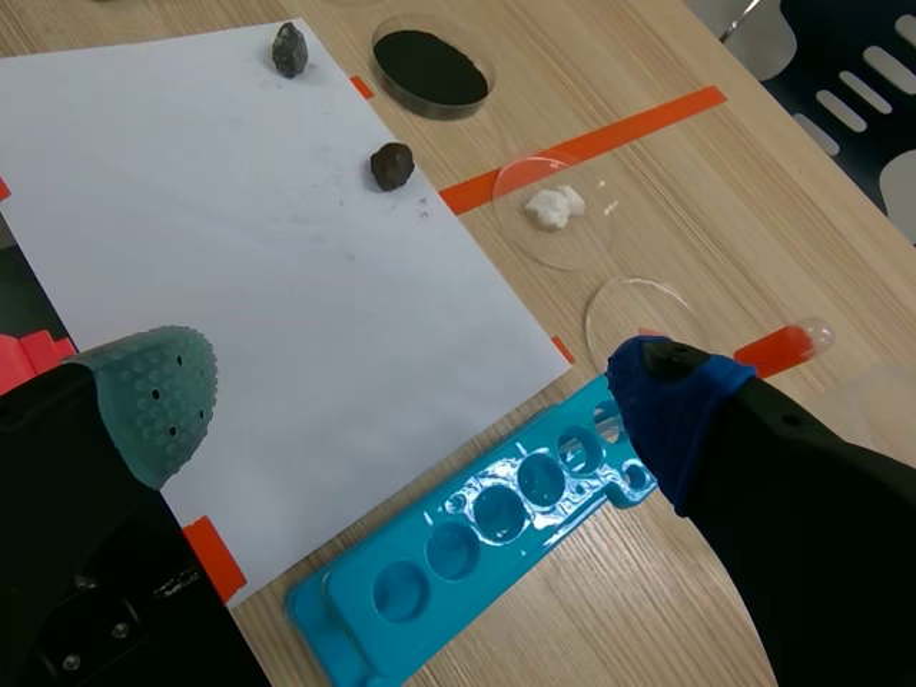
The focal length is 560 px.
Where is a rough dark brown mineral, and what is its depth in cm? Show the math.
Pixel: (392, 163)
Edge pixels: (382, 146), (403, 183)
Size in the image = sqrt((403 - 382)^2 + (183 - 146)^2) = 43 px
True size: about 2.4 cm
Depth = focal length * true size / size in the image = 560 * 2.4 / 43 = 31.3 cm
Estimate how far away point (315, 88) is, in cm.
35.4
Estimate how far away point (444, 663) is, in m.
0.242
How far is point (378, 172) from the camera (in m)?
0.329
